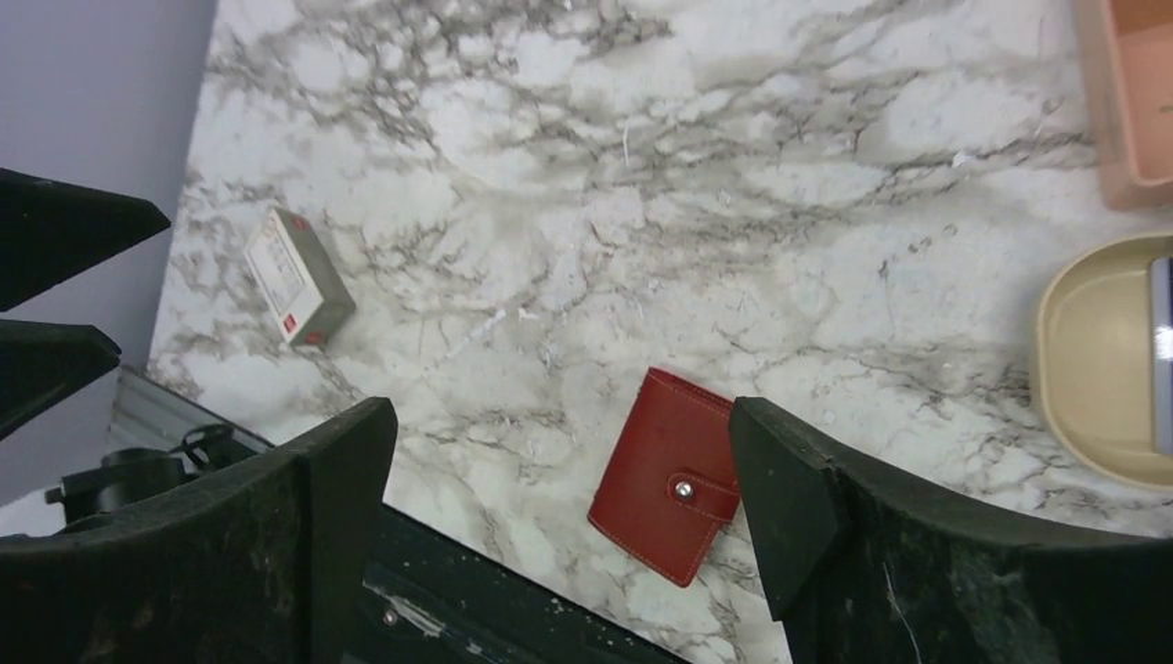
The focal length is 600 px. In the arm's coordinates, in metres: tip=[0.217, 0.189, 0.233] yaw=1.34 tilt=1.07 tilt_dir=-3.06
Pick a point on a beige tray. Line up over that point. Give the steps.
Beige tray: at (1093, 335)
Going straight down, the gripper lands at: (764, 404)
Error right in the picture: about 0.152 m
Error up in the picture: about 0.031 m
Picture right, in the arm's axes = (cos(yaw), sin(yaw)) = (cos(1.34), sin(1.34)) = (0.229, 0.973)
Picture up, in the arm's axes = (-sin(yaw), cos(yaw)) = (-0.973, 0.229)
Move = error right * picture right + error up * picture up = 0.152 * (0.229, 0.973) + 0.031 * (-0.973, 0.229) = (0.005, 0.155) m
Goal = tip + move = (0.217, 0.189) + (0.005, 0.155) = (0.222, 0.344) m
Length of the move = sqrt(0.005^2 + 0.155^2) = 0.155 m
Lined up already (within 0.02 m)? 0.155 >= 0.02, so no
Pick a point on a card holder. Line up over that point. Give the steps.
Card holder: at (666, 504)
Going straight down, the gripper lands at: (764, 404)
Error right in the picture: about -0.054 m
Error up in the picture: about -0.057 m
Picture right, in the arm's axes = (cos(yaw), sin(yaw)) = (cos(1.34), sin(1.34)) = (0.229, 0.973)
Picture up, in the arm's axes = (-sin(yaw), cos(yaw)) = (-0.973, 0.229)
Move = error right * picture right + error up * picture up = -0.054 * (0.229, 0.973) + (-0.057) * (-0.973, 0.229) = (0.043, -0.066) m
Goal = tip + move = (0.217, 0.189) + (0.043, -0.066) = (0.260, 0.123) m
Length of the move = sqrt(0.043^2 + (-0.066)^2) = 0.079 m
Lined up already (within 0.02 m)? 0.079 >= 0.02, so no
